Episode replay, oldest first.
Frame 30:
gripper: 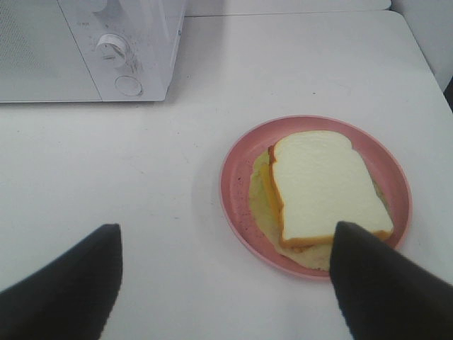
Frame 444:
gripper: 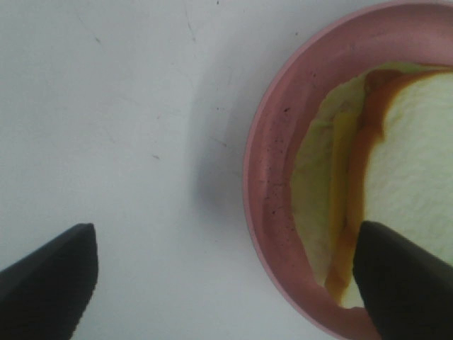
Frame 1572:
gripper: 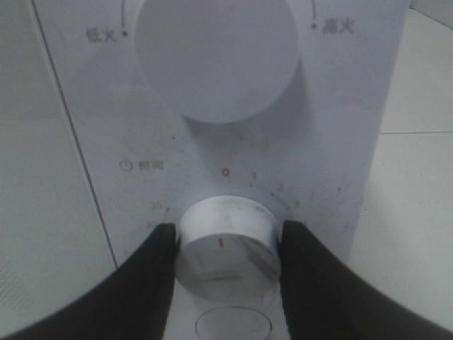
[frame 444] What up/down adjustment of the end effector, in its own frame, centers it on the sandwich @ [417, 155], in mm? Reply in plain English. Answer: The sandwich @ [417, 155] is 6 millimetres up.
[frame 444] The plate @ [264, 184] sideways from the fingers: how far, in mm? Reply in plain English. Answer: 26 millimetres to the right, roughly.
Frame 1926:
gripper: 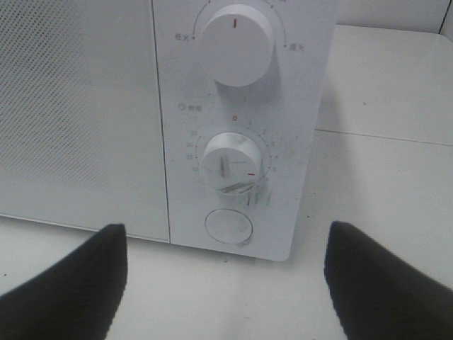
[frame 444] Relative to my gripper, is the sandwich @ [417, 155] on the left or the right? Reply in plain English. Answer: The sandwich @ [417, 155]? right.
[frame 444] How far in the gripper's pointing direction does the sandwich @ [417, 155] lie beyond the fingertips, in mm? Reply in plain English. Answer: I'd say 70 millimetres.
